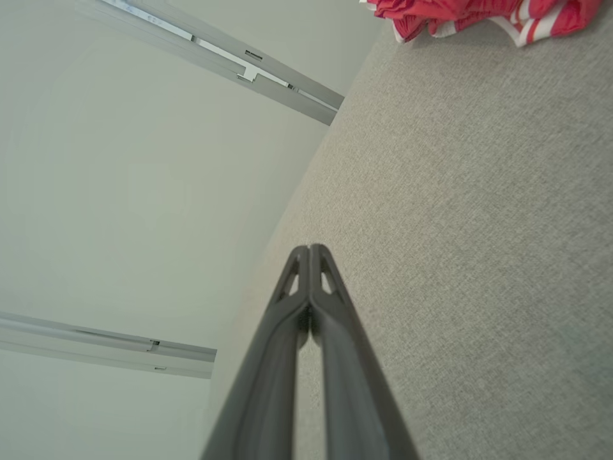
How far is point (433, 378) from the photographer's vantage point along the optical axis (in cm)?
17.9

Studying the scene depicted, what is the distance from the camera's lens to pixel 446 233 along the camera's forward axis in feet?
0.634

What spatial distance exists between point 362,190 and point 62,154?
758 mm

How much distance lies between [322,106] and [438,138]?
0.566 metres

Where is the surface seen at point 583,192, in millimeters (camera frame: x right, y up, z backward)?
(121, 16, -137)

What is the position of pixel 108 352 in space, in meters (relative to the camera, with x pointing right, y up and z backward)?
(-0.677, -0.420, -1.052)

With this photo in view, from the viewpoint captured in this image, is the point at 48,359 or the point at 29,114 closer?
the point at 29,114

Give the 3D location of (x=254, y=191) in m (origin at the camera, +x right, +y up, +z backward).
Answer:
(-0.139, 0.104, -0.845)

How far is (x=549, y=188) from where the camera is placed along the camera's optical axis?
5.86 inches

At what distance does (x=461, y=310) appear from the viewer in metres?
0.173

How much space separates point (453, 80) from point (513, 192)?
10.5 cm

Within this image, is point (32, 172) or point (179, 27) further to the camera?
point (32, 172)

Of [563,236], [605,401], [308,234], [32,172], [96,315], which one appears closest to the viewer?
[605,401]

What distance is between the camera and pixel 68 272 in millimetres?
907

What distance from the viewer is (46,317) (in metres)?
0.992

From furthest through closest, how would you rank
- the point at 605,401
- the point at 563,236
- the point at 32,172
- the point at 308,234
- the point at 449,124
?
1. the point at 32,172
2. the point at 308,234
3. the point at 449,124
4. the point at 563,236
5. the point at 605,401

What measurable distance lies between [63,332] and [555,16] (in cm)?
138.3

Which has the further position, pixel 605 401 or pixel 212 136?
pixel 212 136

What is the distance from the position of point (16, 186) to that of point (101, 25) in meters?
0.453

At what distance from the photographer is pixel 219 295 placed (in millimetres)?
1064

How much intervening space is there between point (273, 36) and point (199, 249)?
600mm

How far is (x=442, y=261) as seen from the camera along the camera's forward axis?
0.623 ft

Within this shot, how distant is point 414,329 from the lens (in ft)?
0.643
